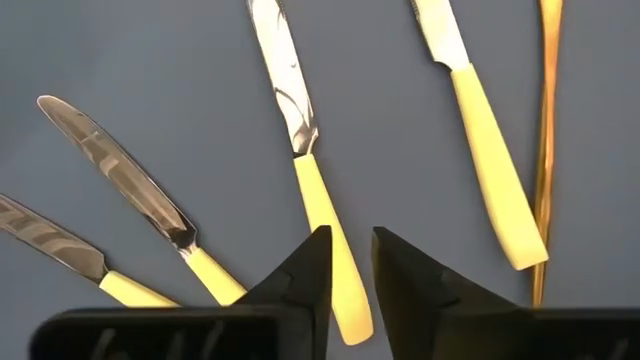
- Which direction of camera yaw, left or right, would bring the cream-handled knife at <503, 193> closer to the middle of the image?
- right
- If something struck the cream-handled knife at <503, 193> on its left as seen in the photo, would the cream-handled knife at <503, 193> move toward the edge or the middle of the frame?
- the edge
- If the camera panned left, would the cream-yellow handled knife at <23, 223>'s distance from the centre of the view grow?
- no
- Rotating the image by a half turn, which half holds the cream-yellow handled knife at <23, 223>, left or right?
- right
